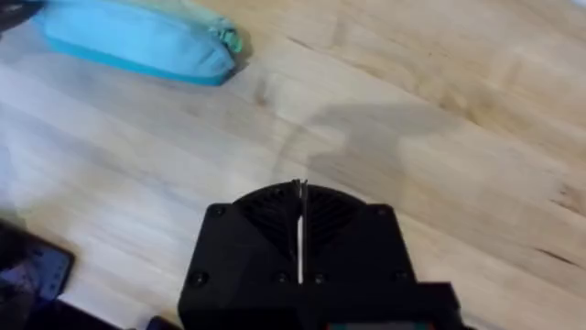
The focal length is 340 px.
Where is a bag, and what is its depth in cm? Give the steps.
Location: (137, 41)
Endpoints: (35, 15), (241, 50)
Span in pixels = √((241 - 35)² + (50 - 15)²) = 209 px
Actual span ≈ 21.7 cm
Distance = focal length · actual span / span in pixels = 340 · 21.7 / 209 = 35.3 cm
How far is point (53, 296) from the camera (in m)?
0.45
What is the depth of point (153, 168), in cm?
42.9
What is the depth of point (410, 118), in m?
0.40
